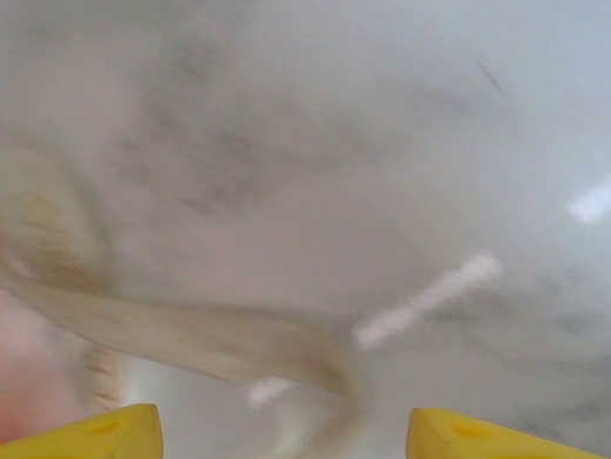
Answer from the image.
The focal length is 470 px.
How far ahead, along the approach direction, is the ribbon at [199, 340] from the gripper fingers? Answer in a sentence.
To be level with the ribbon at [199, 340], the gripper must still advance 2.3 in.
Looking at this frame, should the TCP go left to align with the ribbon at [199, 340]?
yes
